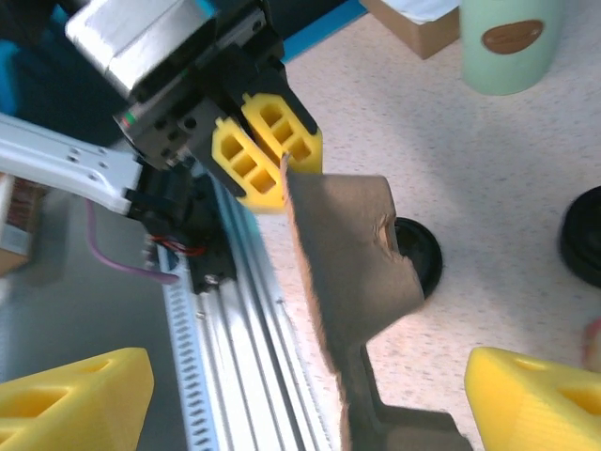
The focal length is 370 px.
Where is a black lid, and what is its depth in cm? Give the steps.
Pixel: (580, 229)
Opposite edges: (580, 195), (580, 278)
Apparent span = 278 - 195 = 83 px
Real span ~ 7.6 cm
Distance from the camera = focal length * real span / apparent span = 370 * 7.6 / 83 = 33.9 cm
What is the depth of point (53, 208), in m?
0.745
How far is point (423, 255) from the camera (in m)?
0.317
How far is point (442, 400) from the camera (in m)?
0.355
